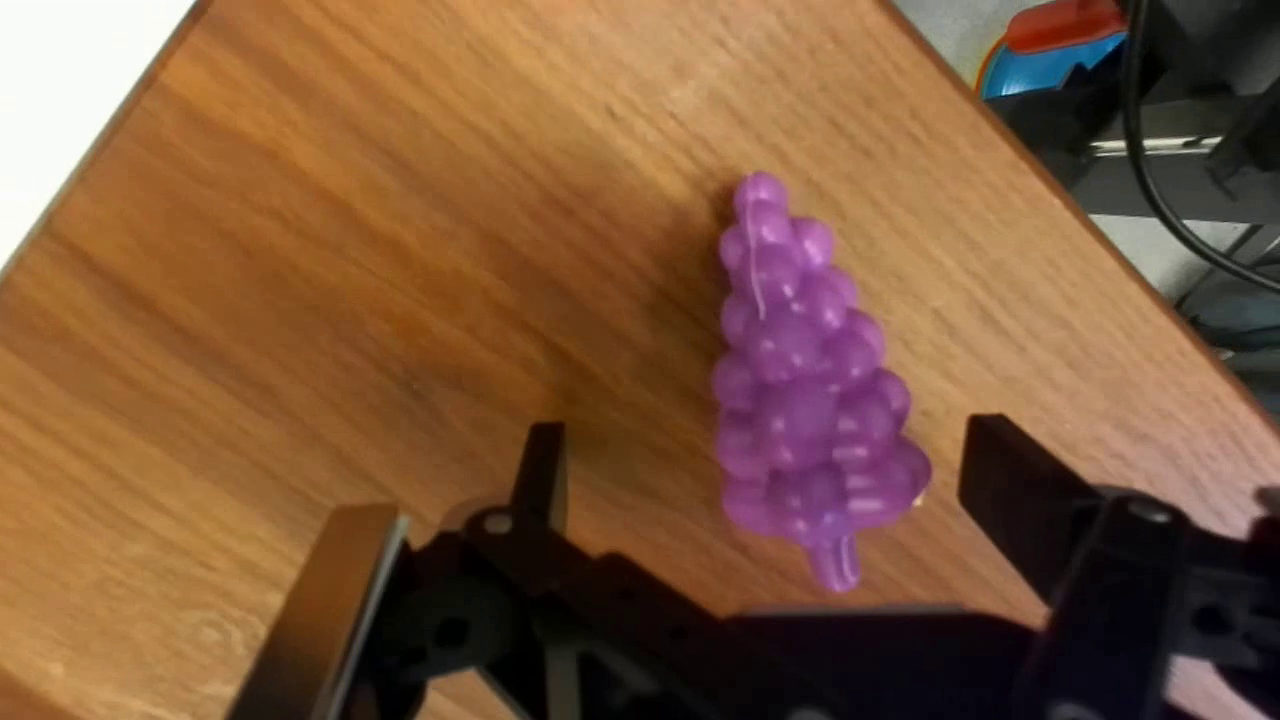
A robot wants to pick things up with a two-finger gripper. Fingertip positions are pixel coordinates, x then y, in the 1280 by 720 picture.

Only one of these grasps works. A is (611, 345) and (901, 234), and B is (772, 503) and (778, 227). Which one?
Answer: A

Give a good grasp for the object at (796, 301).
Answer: [[642, 421], [908, 322]]

